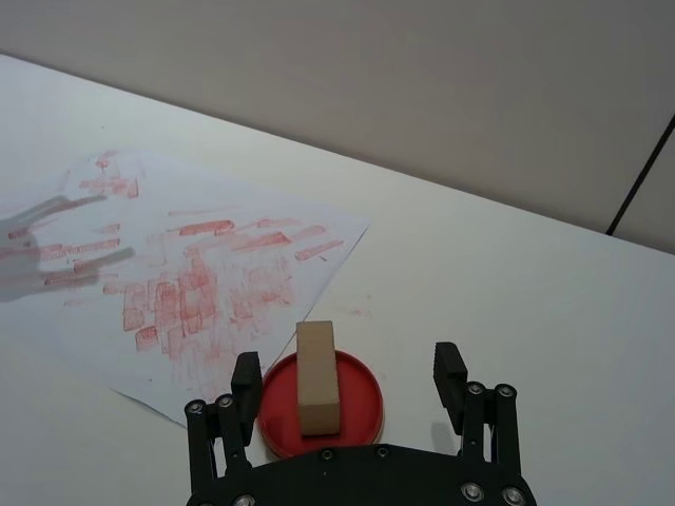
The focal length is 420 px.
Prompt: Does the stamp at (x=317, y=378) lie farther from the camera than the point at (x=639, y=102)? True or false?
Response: False.

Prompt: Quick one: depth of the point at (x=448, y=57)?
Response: 33.7 cm.

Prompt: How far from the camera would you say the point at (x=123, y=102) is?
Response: 49.2 cm.

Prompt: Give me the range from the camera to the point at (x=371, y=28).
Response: 35.1 cm.

